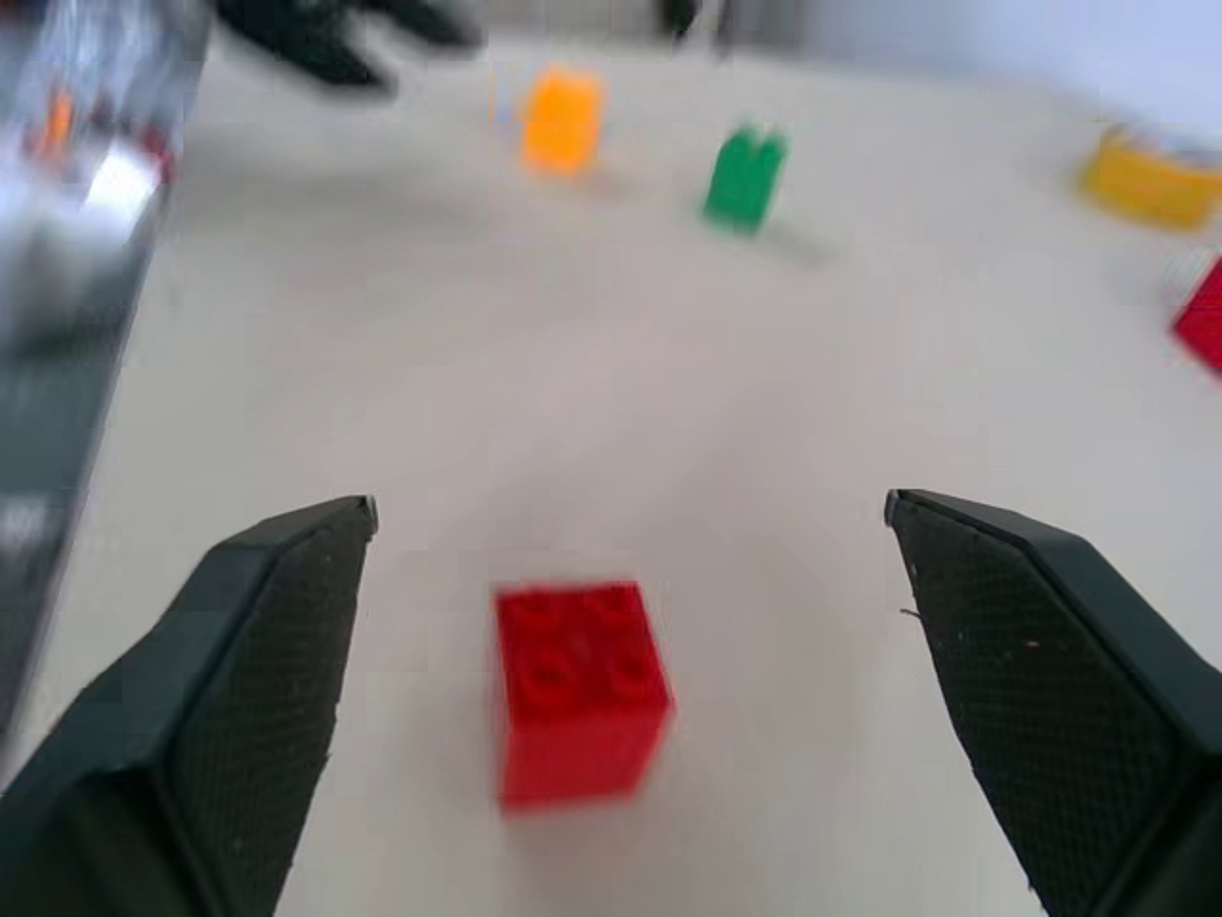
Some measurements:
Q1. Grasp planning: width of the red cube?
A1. 31 mm

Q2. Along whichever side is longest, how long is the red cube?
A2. 44 mm

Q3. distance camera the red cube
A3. 140 mm

